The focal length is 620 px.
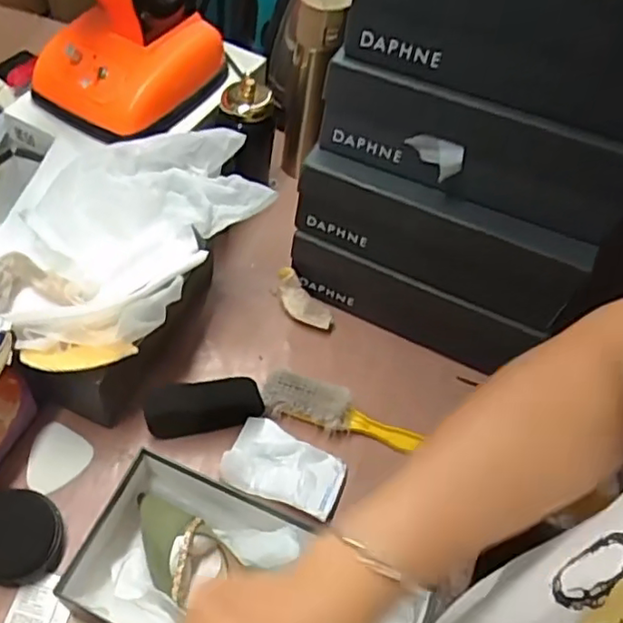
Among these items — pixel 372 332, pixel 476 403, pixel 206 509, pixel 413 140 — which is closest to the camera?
pixel 476 403

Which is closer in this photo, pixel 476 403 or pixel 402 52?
pixel 476 403

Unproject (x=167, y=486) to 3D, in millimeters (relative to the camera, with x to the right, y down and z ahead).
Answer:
(-145, 176, 592)

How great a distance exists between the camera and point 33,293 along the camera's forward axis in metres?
0.64

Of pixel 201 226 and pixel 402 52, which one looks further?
pixel 201 226

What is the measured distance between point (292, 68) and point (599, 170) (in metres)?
0.44

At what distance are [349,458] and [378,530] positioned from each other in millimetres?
360

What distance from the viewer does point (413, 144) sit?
2.138 feet

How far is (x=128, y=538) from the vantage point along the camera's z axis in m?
0.57

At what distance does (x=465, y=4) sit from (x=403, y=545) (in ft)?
1.41

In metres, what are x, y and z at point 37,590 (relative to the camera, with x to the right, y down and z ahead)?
(-0.266, 0.271, 0.540)

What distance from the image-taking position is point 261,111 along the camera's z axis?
818 millimetres

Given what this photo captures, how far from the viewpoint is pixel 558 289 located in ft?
2.16

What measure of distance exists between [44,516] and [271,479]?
0.24 meters

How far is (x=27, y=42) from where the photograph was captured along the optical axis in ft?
3.57

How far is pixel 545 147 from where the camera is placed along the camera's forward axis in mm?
618

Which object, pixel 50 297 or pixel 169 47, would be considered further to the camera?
pixel 169 47

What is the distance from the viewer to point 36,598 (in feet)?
1.76

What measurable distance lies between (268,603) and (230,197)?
505 millimetres

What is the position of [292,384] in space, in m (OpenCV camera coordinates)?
(-0.025, 0.083, 0.695)

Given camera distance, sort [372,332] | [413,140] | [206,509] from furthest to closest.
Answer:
1. [372,332]
2. [413,140]
3. [206,509]

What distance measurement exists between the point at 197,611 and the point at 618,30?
51.4 cm

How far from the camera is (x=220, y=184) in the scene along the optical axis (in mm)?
707
